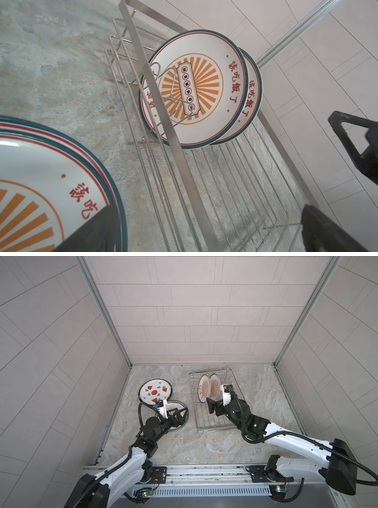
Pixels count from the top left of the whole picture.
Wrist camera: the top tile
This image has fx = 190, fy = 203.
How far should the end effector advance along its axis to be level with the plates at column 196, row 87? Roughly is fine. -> Approx. 22cm
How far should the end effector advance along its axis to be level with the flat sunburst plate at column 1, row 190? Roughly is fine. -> Approx. 5cm
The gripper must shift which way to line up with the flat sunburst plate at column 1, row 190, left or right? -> Left
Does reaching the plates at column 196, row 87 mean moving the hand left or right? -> Left
